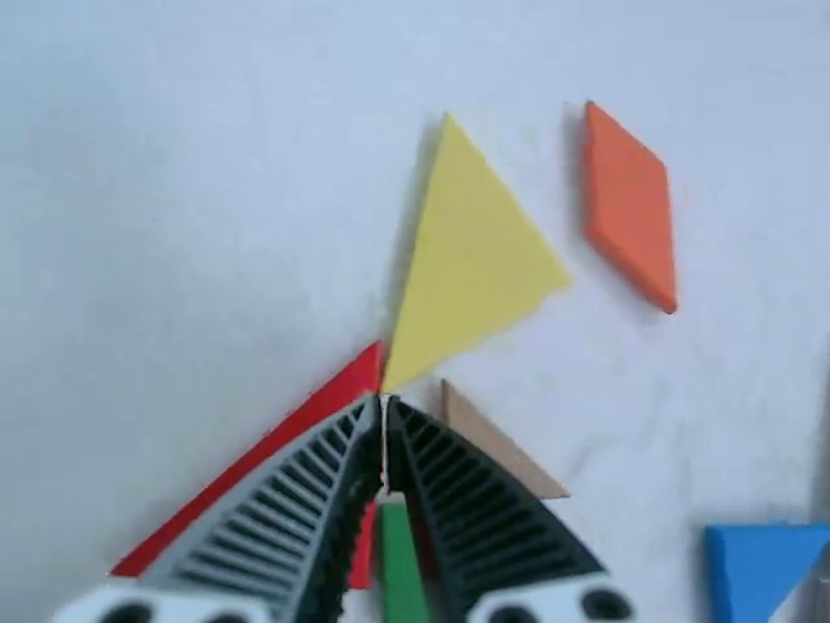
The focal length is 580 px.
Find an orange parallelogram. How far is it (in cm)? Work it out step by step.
Position in the image: (632, 207)
Opposite edges: (582, 211), (671, 204)
Span in the image = sqrt((671 - 582)^2 + (211 - 204)^2) = 89 px
Physical span ≈ 2.6 cm
Distance from the camera = focal length * physical span / span in the image = 580 * 2.6 / 89 = 16.9 cm
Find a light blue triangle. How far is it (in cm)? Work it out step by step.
Position in the image: (759, 571)
Opposite edges: (707, 573), (807, 573)
Span in the image = 807 - 707 = 100 px
Physical span ≈ 2.5 cm
Distance from the camera = focal length * physical span / span in the image = 580 * 2.5 / 100 = 14.5 cm
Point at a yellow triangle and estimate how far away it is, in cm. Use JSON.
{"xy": [467, 260], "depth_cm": 16.8}
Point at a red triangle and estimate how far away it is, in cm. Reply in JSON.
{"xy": [340, 391], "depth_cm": 15.7}
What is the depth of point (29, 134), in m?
0.184
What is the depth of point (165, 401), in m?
0.163
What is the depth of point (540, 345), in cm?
17.1
